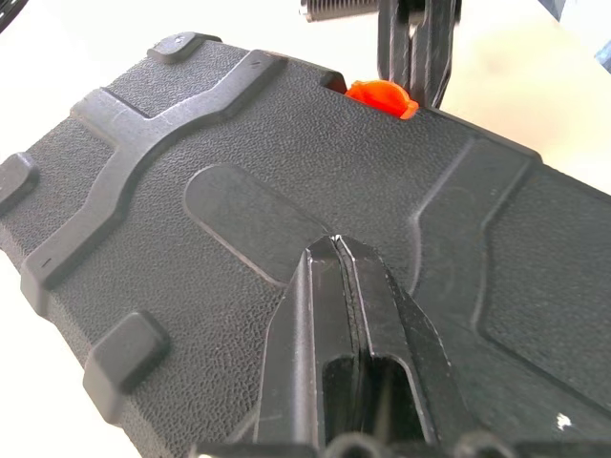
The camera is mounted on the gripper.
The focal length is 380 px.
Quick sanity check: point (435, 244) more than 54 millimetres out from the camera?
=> yes
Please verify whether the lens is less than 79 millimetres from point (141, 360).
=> no
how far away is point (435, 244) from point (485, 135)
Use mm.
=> 47
